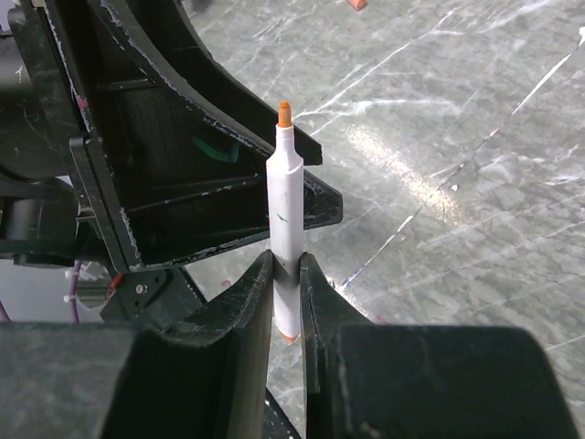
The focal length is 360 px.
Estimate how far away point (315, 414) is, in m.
0.07
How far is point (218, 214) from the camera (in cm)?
13.7
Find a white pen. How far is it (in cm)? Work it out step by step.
Pixel: (285, 183)
Opposite edges: (270, 221), (303, 221)
Size in the image = 303 - 270 = 33 px
Physical size ≈ 1.2 cm
Depth = focal length × physical size / size in the image = 360 × 1.2 / 33 = 13.1 cm
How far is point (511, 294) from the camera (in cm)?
27.6
